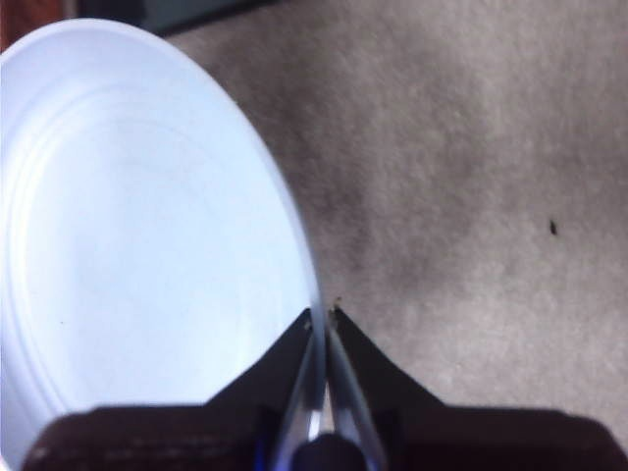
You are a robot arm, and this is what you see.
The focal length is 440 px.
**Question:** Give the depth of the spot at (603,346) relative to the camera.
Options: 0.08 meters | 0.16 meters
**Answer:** 0.16 meters

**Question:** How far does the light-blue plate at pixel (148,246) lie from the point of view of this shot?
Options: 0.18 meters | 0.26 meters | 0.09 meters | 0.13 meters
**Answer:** 0.18 meters

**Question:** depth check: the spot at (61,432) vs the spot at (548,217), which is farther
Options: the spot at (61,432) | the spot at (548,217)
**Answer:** the spot at (548,217)

